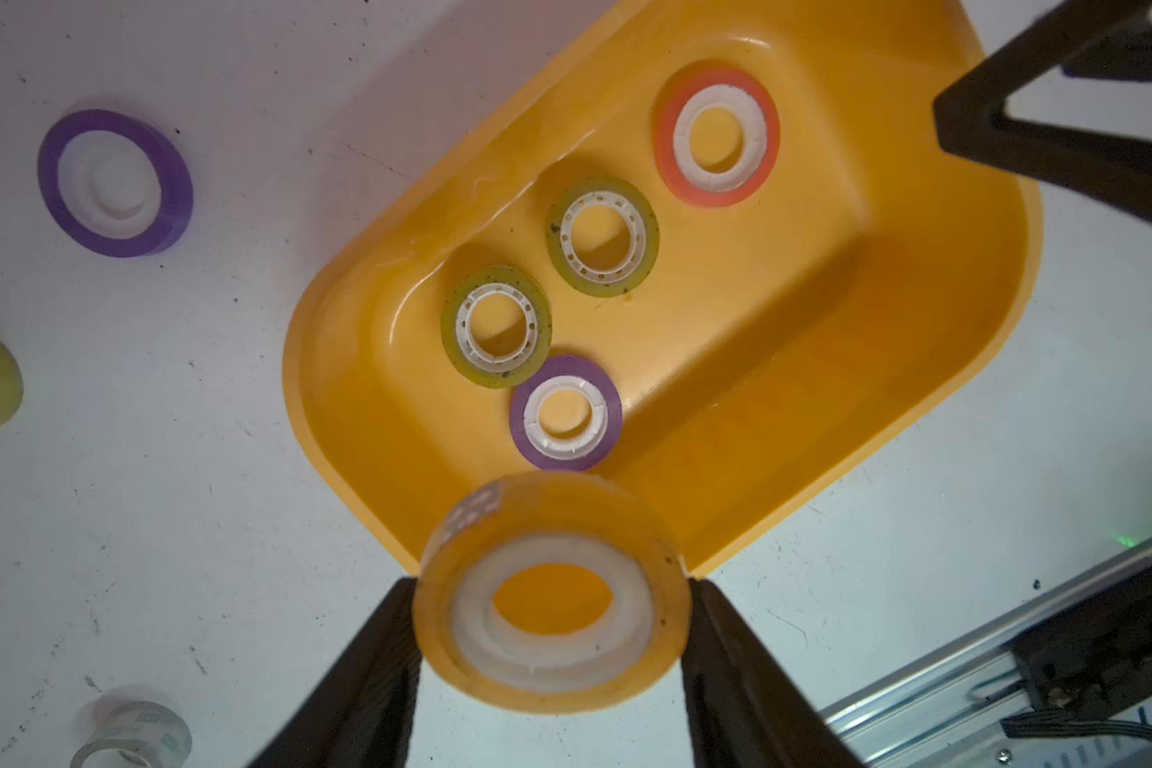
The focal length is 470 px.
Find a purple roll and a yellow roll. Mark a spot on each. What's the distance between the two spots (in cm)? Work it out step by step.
Purple roll: pixel (115, 183), depth ≈ 19.5 cm
Yellow roll: pixel (549, 521), depth ≈ 8.1 cm
Gap across the image ≈ 20.2 cm
Depth gap = 19.5 - 8.1 = 11.4 cm
Straight-line distance = √(gap across the image² + depth gap²) = √(20.2² + 11.4²) = 23.2 cm
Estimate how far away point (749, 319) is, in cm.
22.3
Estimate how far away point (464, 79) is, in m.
0.20
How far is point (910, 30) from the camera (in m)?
0.16
